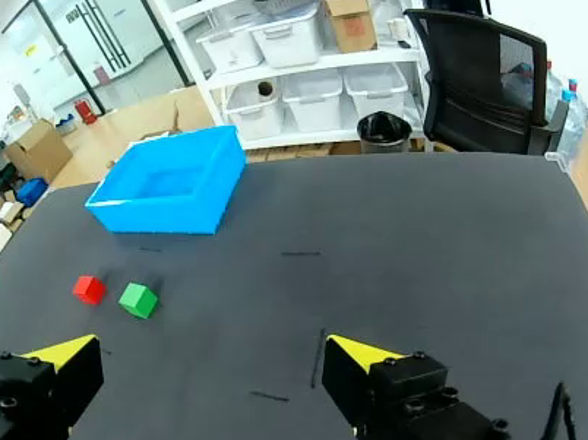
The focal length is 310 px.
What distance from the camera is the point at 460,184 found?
365 mm

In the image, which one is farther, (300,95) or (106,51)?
(106,51)

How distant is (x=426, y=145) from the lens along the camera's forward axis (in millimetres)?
1435

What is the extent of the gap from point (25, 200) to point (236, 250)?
122.47 inches

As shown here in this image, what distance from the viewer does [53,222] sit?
54.6 centimetres

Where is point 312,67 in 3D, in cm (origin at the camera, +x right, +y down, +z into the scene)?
(11.0, -67.8, 127.5)

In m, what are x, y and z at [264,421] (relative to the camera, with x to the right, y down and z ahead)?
(-0.017, 0.174, 0.227)

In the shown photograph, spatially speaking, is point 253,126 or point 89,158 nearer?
point 253,126

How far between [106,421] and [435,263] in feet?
1.280

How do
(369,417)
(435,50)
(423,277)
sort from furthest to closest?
(435,50) > (423,277) > (369,417)

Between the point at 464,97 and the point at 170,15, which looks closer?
the point at 464,97

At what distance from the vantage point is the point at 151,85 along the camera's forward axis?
330.2 cm

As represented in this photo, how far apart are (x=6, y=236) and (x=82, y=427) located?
2.581 metres

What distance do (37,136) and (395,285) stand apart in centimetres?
362.2

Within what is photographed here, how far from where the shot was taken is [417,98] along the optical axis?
1486 millimetres

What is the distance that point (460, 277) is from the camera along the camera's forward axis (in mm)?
282

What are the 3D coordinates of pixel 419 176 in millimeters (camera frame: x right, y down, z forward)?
(171, -59, 393)

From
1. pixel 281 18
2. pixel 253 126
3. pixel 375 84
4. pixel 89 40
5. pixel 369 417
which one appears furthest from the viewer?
pixel 89 40

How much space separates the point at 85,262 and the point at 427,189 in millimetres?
530

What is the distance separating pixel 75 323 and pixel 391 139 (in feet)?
4.575

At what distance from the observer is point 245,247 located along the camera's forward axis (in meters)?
0.375

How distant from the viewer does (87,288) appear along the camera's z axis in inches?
13.54

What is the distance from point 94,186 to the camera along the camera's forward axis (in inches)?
23.58
